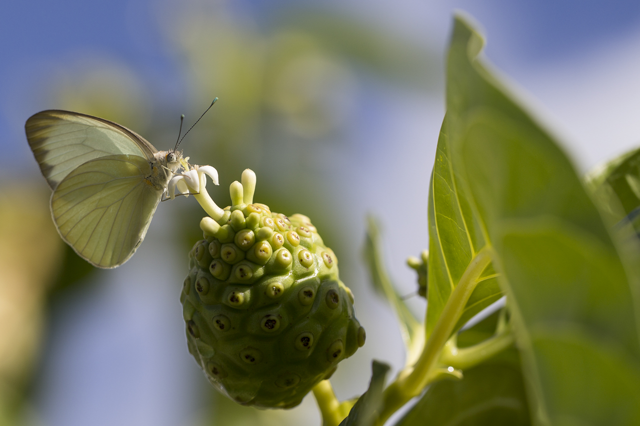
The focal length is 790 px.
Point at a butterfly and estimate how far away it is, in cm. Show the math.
Position in the image: (100, 182)
Opposite edges: (57, 110), (137, 248)
Size in pixels = √((137 - 57)² + (248 - 110)²) = 160 px
Actual size ≈ 3.8 cm
Distance from the camera = focal length · actual size / size in pixels = 790 · 3.8 / 160 = 18.8 cm
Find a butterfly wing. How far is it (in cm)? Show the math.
Position in the image: (78, 141)
Opposite edges: (29, 141), (152, 145)
Size in pixels = √((152 - 29)² + (145 - 141)²) = 123 px
Actual size ≈ 2.9 cm
Distance from the camera = focal length · actual size / size in pixels = 790 · 2.9 / 123 = 18.6 cm
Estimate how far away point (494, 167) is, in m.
0.084
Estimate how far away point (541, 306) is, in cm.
8.1
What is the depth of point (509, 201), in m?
0.082
